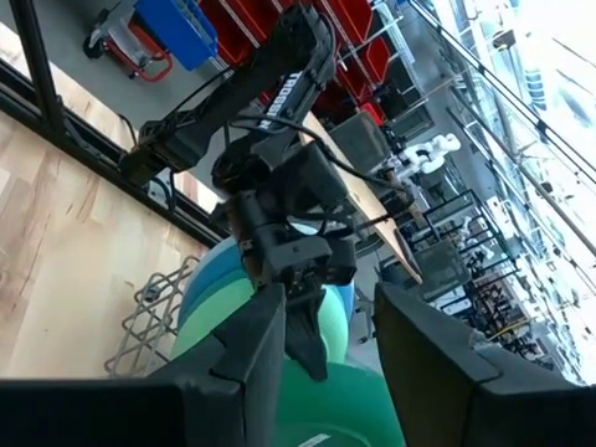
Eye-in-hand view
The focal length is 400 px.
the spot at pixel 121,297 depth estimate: 22 inches.
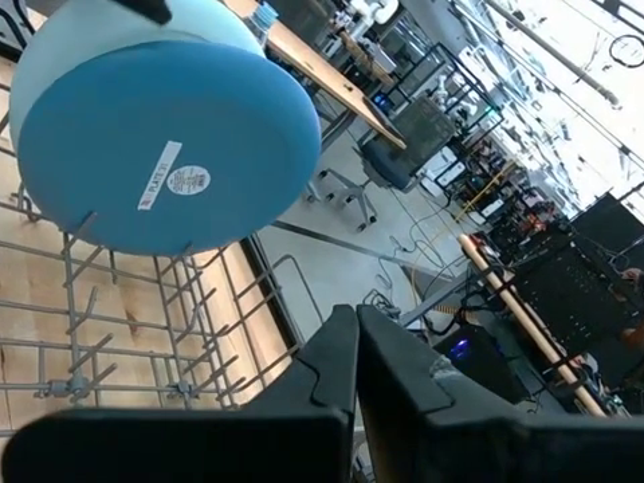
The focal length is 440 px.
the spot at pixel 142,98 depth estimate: 10 inches.
